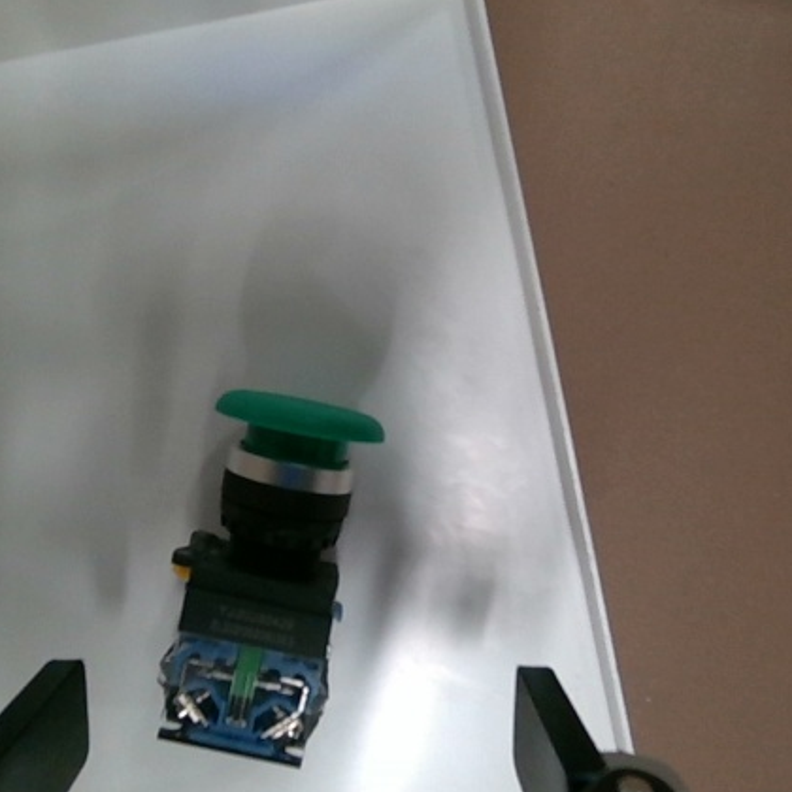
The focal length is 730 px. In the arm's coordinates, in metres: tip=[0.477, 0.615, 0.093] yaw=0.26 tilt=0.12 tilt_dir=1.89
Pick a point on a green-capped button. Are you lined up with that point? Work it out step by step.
Green-capped button: at (266, 566)
Going straight down, the gripper lands at: (307, 682)
Offset right in the image ≈ -0.009 m
Offset up in the image ≈ 0.025 m
Image right, in the arm's axes = (cos(yaw), sin(yaw)) = (cos(0.26), sin(0.26)) = (0.966, 0.257)
Image up, in the arm's axes = (-sin(yaw), cos(yaw)) = (-0.257, 0.966)
Move = offset right × image right + offset up × image up = -0.009 × (0.966, 0.257) + 0.025 × (-0.257, 0.966) = (-0.015, 0.022) m
Goal = tip + move = (0.477, 0.615) + (-0.015, 0.022) = (0.462, 0.637) m
Distance to move = √((-0.015)² + 0.022²) = 0.027 m
Lined up (within 0.02 m)? 0.027 ≥ 0.02, so no
